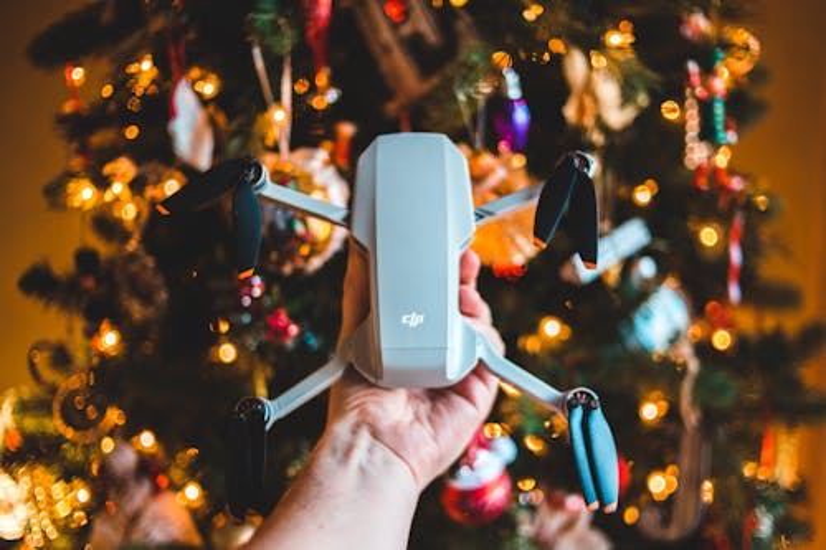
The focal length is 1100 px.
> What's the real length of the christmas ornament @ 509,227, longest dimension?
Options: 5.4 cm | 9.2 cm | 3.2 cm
9.2 cm
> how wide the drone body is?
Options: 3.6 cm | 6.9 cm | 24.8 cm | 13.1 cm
24.8 cm
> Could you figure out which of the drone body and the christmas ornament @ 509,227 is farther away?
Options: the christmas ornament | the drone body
the christmas ornament
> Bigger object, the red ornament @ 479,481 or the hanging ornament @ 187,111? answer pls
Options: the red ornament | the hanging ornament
the hanging ornament
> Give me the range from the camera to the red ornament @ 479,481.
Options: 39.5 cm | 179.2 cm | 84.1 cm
84.1 cm
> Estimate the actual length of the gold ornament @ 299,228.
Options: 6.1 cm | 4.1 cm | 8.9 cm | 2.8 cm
8.9 cm
